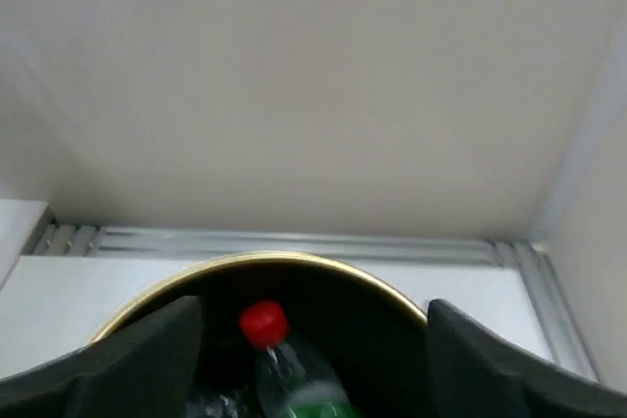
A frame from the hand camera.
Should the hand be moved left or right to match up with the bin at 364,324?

right

